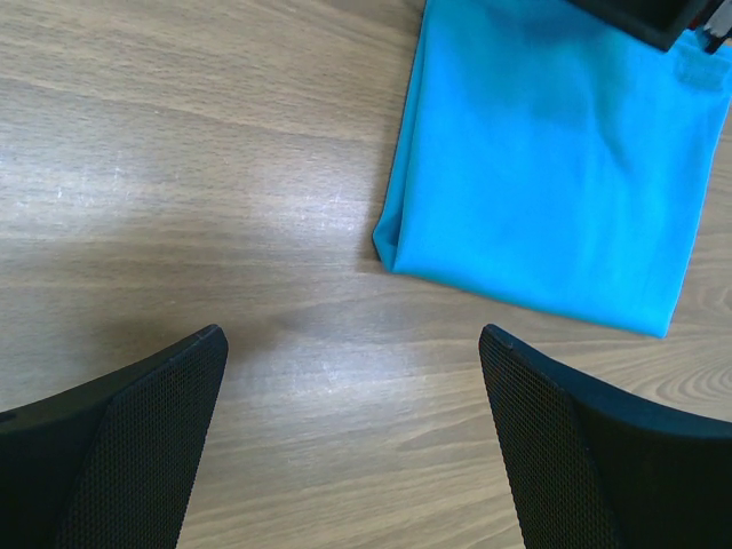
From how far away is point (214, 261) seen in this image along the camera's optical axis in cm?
17.7

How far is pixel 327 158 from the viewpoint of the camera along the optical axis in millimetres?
195

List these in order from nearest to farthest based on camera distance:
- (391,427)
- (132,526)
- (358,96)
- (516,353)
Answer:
(132,526)
(516,353)
(358,96)
(391,427)

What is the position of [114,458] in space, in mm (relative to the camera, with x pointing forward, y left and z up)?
(86, 49, -35)

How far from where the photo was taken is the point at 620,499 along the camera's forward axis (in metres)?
0.067

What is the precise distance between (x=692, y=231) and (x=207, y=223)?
30.6 centimetres

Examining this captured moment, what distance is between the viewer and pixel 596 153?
0.254 metres

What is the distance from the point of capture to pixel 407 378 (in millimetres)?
225

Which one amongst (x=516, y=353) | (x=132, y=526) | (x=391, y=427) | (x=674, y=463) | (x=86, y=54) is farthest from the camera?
(x=391, y=427)

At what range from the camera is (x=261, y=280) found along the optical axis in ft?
0.612

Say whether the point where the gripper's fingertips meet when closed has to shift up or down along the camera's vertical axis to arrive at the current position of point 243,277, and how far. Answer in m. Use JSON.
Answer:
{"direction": "up", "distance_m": 0.020}

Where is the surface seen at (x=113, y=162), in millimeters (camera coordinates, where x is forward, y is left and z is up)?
(158, 91, 42)

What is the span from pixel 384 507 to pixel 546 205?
17.7cm

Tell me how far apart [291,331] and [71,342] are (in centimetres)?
8.1

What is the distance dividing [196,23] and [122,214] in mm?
77

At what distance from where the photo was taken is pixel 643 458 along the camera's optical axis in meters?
0.061

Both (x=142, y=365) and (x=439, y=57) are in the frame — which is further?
(x=439, y=57)

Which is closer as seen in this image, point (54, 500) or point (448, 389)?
point (54, 500)

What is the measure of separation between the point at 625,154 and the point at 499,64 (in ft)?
0.342

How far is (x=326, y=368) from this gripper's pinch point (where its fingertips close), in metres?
0.060

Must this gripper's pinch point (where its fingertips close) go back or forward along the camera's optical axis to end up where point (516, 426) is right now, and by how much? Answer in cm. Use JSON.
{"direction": "back", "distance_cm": 3.5}

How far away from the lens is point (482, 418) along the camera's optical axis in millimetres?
251

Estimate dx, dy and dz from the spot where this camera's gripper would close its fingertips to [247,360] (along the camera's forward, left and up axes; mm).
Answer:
(38, 44, -15)

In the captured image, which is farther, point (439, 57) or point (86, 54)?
point (439, 57)

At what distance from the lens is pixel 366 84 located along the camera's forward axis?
0.659 feet

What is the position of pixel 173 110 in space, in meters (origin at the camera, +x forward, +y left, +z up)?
(0.166, 0.073, 0.063)
